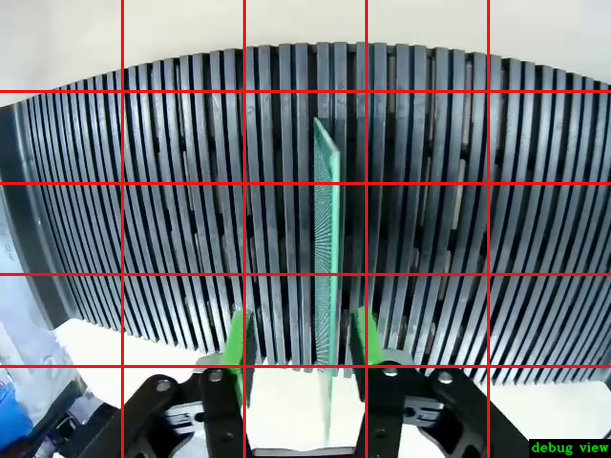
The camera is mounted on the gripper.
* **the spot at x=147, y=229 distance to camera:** 19 cm.
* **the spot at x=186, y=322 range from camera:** 20 cm.
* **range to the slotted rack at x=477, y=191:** 14 cm.
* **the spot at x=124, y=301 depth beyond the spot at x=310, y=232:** 5 cm.
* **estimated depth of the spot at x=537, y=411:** 18 cm.
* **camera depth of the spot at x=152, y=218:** 18 cm.
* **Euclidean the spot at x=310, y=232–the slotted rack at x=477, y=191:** 8 cm.
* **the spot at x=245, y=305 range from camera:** 19 cm.
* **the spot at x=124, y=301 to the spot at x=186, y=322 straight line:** 5 cm.
